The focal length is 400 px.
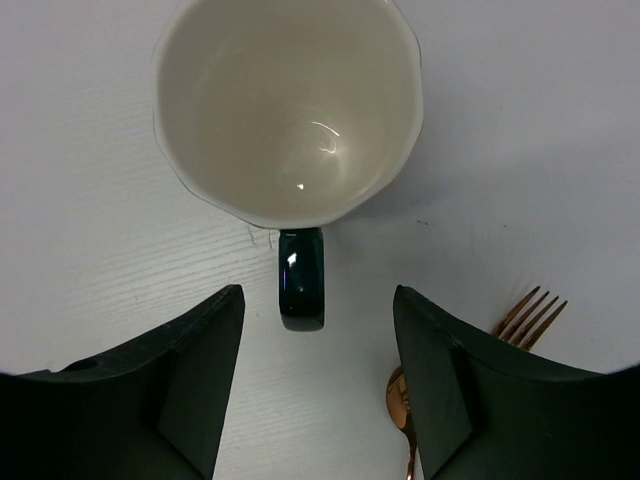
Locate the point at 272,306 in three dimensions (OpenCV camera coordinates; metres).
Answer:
(-0.025, 0.039, 0.225)

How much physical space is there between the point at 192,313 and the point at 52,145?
0.184 m

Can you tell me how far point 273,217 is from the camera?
4.59 inches

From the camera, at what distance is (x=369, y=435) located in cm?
22.2

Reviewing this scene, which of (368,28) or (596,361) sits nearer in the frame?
(368,28)

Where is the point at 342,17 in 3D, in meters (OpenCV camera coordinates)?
(0.008, -0.067, 0.119)

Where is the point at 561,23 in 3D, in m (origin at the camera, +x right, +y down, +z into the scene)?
(0.141, -0.124, 0.225)

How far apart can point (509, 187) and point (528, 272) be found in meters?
0.049

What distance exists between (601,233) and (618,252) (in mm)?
14

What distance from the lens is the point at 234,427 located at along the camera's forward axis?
22.4 cm

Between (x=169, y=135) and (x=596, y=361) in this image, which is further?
(x=596, y=361)

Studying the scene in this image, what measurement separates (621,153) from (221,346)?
24.2 centimetres

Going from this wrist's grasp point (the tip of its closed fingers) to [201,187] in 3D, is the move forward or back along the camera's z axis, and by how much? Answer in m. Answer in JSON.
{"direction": "back", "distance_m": 0.031}

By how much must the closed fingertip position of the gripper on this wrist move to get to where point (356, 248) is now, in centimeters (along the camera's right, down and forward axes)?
(2.3, -1.5, 7.6)

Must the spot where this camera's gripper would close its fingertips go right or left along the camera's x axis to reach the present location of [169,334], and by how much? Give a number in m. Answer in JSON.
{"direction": "left", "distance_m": 0.036}

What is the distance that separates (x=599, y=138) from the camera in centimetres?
22.3

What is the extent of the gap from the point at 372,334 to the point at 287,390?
0.058 metres

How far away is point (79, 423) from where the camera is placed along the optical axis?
0.054 metres

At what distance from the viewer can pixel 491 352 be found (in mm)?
81

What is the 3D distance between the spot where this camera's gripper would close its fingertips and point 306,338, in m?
0.083

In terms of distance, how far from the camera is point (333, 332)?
0.224 m

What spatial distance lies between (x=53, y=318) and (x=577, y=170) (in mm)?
314

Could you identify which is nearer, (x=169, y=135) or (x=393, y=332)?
(x=169, y=135)

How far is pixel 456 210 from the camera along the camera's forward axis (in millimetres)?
224

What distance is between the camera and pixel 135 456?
6.9 cm
